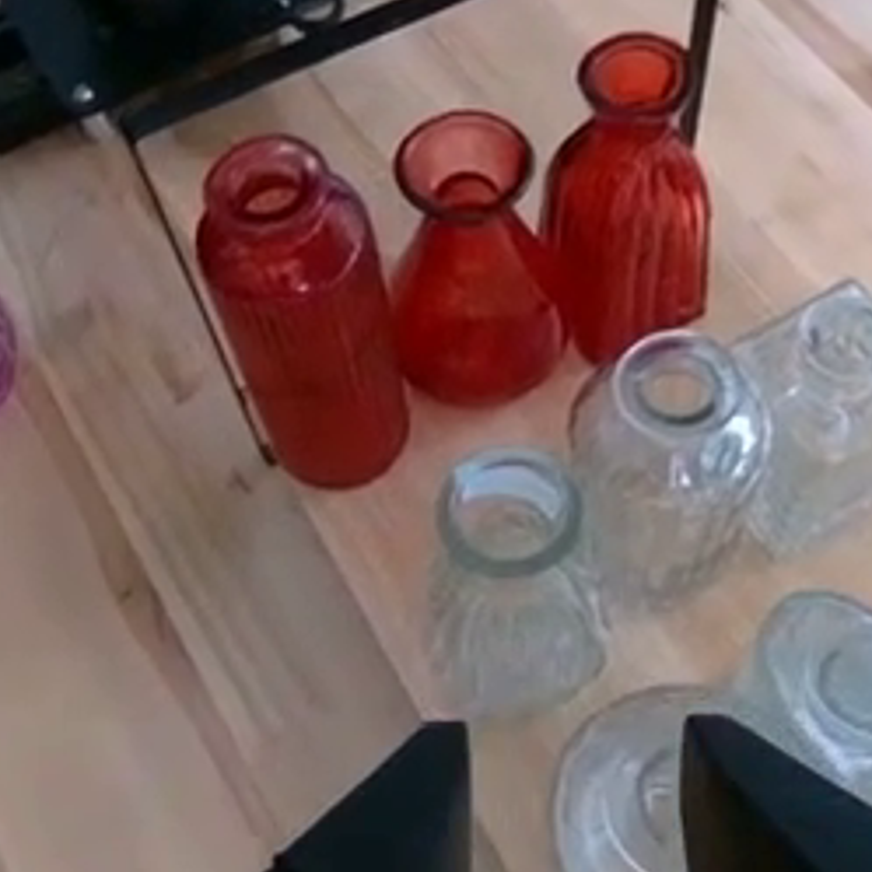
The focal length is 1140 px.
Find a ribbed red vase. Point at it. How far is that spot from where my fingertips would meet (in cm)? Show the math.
Where the fingertips would meet: at (579, 765), depth ≈ 10.9 cm
Ribbed red vase: at (474, 309), depth ≈ 38.5 cm
Ahead = object depth − fingertip depth = 38.5 − 10.9 = 27.6 cm
Right of the fingertips ≈ -0.9 cm
Down from the fingertips ≈ -10.7 cm
Distance = √(ahead² + right² + down²) = √(27.6² + (-0.9)² + (-10.7)²) = 29.6 cm
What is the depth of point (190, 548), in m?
0.46
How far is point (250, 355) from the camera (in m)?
0.35
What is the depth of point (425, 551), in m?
0.41
